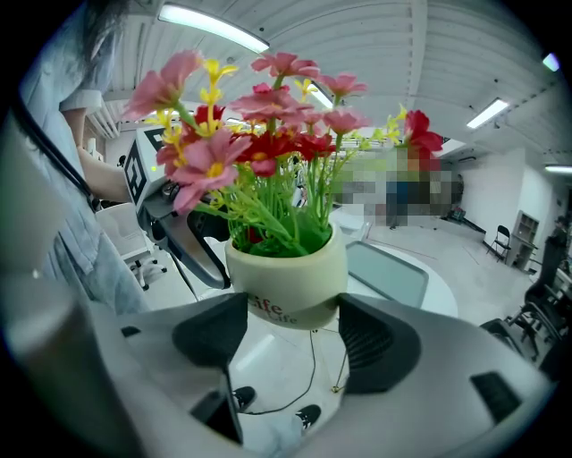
**i need the depth for the spot at (399, 247)
Round it.**
Around 184 centimeters.

**If I'm looking through this camera, how far away is the spot at (409, 243)? Round it.**
Around 194 centimeters.

**Distance, the spot at (246, 316) to the spot at (409, 243)? Round it.**
Around 286 centimeters.

